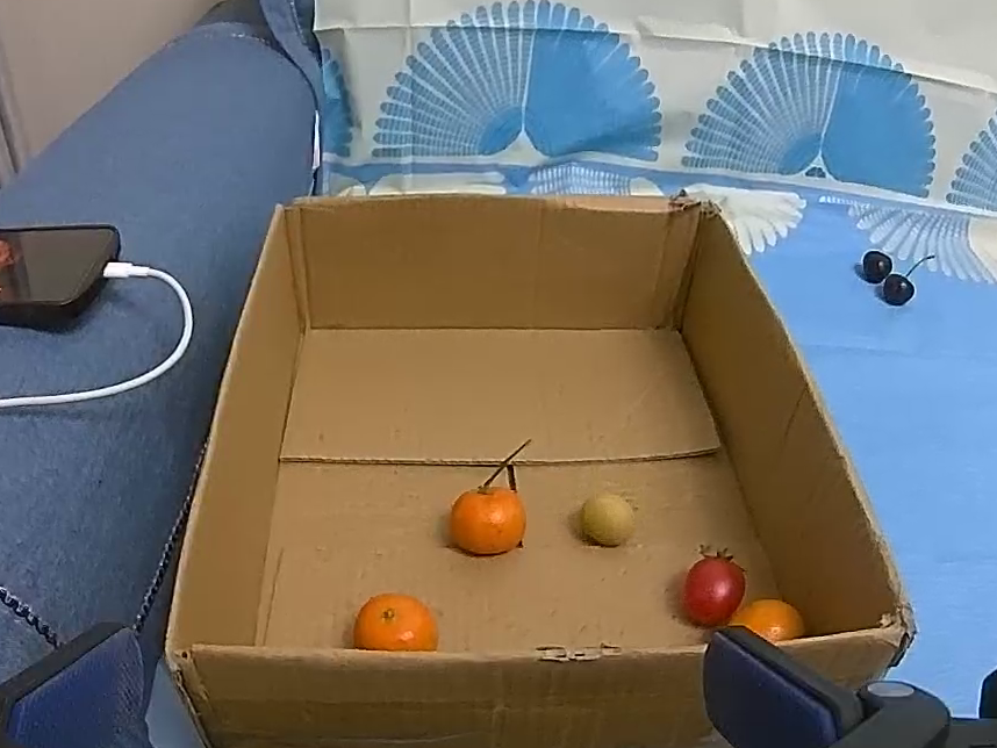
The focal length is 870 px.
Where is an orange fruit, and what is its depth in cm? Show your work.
Pixel: (391, 620)
Edges: (354, 623), (435, 623)
Size in the image = 435 − 354 = 81 px
Physical size ≈ 3.7 cm
Depth = focal length × physical size / size in the image = 870 × 3.7 / 81 = 39.7 cm
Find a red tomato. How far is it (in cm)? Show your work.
Pixel: (714, 583)
Edges: (689, 620), (734, 562)
Size in the image = √((734 − 689)² + (620 − 562)²) = 73 px
Physical size ≈ 3.6 cm
Depth = focal length × physical size / size in the image = 870 × 3.6 / 73 = 42.9 cm
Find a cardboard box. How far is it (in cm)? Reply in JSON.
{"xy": [436, 332], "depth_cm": 59.9}
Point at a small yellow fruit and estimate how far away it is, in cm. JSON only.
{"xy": [603, 516], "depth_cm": 45.1}
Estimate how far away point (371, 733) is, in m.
0.32
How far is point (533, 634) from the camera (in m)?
0.42
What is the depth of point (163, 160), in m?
0.55
